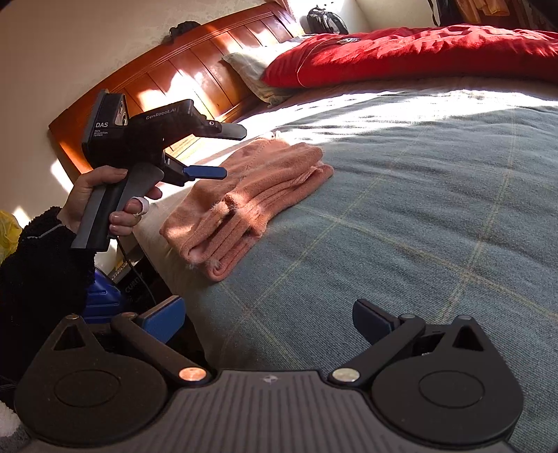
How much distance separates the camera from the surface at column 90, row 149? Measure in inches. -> 8.2 inches.
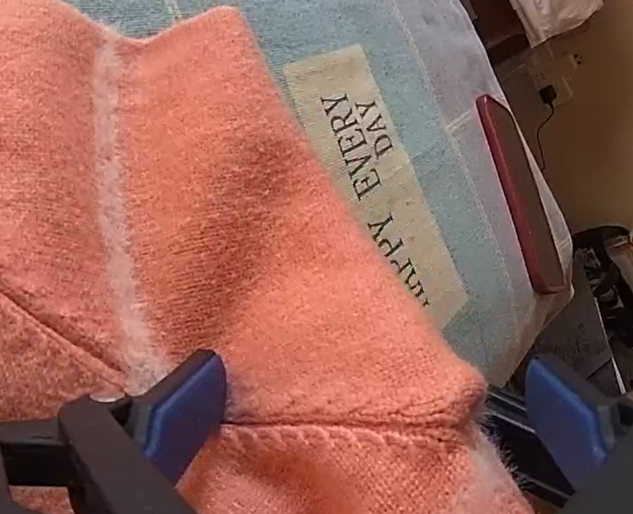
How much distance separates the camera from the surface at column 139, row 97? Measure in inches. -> 7.1 inches.
